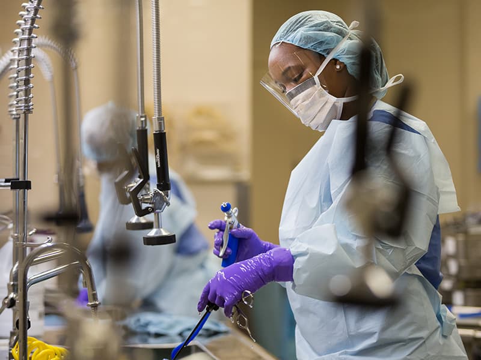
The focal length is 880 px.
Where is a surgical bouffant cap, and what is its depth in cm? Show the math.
Pixel: (328, 38)
Edge pixels: (288, 20), (388, 76)
Apparent size = √((388 − 288)² + (76 − 20)²) = 115 px
Physical size ≈ 23.1 cm
Distance = focal length × physical size ÷ apparent size = 880 × 23.1 ÷ 115 = 176.8 cm
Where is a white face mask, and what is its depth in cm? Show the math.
Pixel: (314, 93)
Edge pixels: (277, 99), (403, 76)
Apparent size = √((403 − 277)² + (99 − 76)²) = 128 px
Physical size ≈ 26.3 cm
Distance = focal length × physical size ÷ apparent size = 880 × 26.3 ÷ 128 = 180.8 cm
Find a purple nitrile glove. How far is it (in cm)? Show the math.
Pixel: (246, 278)
Edge pixels: (197, 304), (292, 256)
Apparent size = √((292 − 197)² + (304 − 256)²) = 106 px
Physical size ≈ 20.0 cm
Distance = focal length × physical size ÷ apparent size = 880 × 20.0 ÷ 106 = 166.0 cm
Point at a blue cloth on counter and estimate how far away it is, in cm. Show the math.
Pixel: (170, 324)
Edge pixels: (121, 322), (228, 329)
Apparent size = √((228 − 121)² + (329 − 322)²) = 107 px
Physical size ≈ 30.1 cm
Distance = focal length × physical size ÷ apparent size = 880 × 30.1 ÷ 107 = 247.6 cm
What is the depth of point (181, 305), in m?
2.99
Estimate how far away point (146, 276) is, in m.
2.97
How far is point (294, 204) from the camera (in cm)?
188.5
